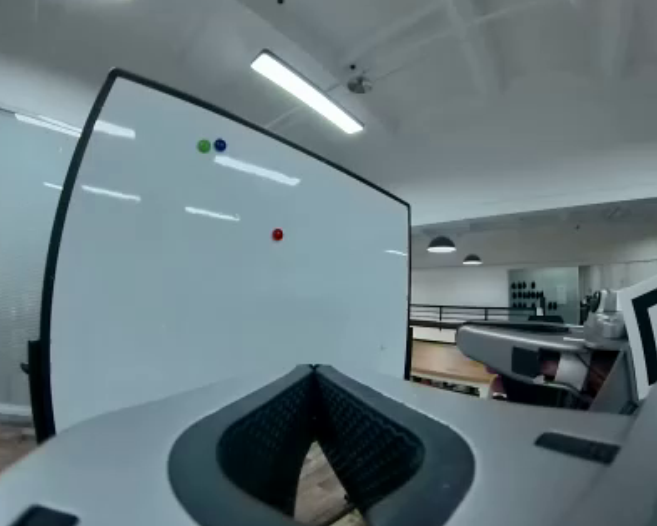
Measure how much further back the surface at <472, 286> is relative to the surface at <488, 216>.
6.7 ft.
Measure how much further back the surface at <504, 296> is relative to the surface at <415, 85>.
7.1 ft.
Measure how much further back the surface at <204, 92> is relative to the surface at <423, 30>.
1.5 ft.
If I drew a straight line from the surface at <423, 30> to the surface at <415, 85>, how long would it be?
2.2 ft.
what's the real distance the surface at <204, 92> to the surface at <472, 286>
18.6 ft.
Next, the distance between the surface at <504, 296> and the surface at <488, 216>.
8.6 ft.
